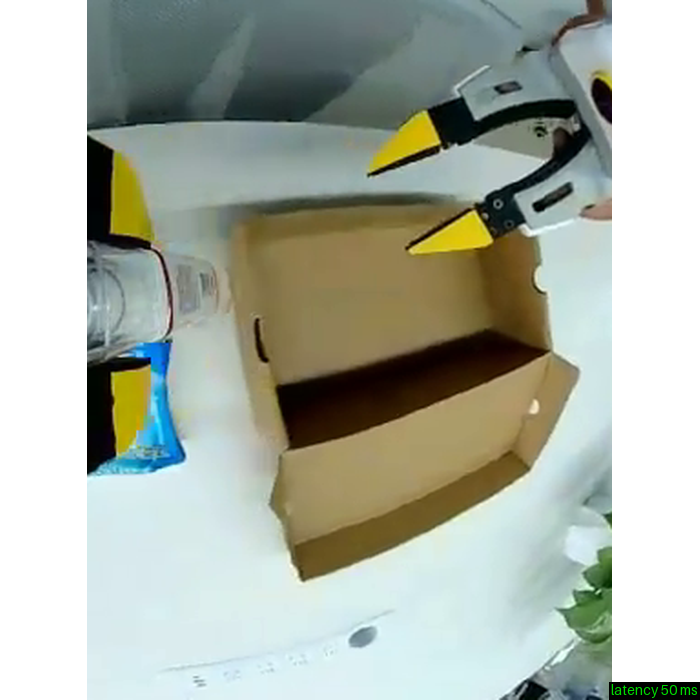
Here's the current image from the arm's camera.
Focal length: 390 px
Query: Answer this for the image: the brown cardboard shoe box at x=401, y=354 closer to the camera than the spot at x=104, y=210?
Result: no
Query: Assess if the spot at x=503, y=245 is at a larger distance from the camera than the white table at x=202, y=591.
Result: yes
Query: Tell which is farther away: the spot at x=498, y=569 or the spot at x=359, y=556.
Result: the spot at x=498, y=569
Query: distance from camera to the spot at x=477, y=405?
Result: 33.7 centimeters
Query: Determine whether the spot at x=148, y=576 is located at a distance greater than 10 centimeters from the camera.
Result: yes
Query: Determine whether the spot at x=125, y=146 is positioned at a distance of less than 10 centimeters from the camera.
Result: no
